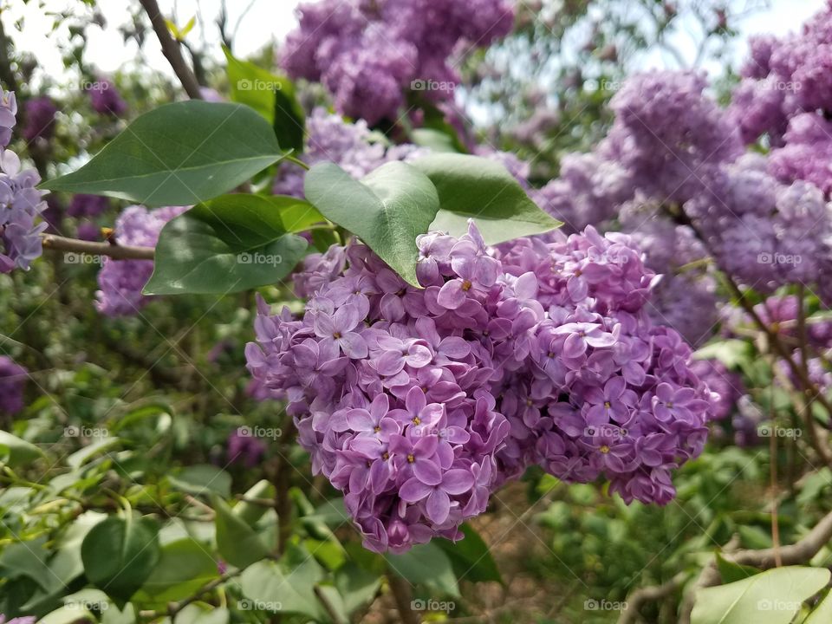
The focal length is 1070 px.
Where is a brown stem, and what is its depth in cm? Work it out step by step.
Position in the image: (96, 248)
Endpoints: (41, 240), (152, 256)
Size in pixels = sqrt((152 - 41)^2 + (256 - 240)^2) = 112 px
True size: about 3.9 cm
Distance = focal length * true size / size in pixels = 1070 * 3.9 / 112 = 37.3 cm
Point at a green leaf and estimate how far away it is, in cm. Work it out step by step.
Position in the image: (178, 155)
Endpoints: (41, 186), (273, 134)
Size in pixels = sqrt((273 - 41)^2 + (186 - 134)^2) = 238 px
True size: about 7.4 cm
Distance = focal length * true size / size in pixels = 1070 * 7.4 / 238 = 33.3 cm
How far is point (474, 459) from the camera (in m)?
0.29
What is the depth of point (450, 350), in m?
0.30
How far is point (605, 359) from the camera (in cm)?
31.4
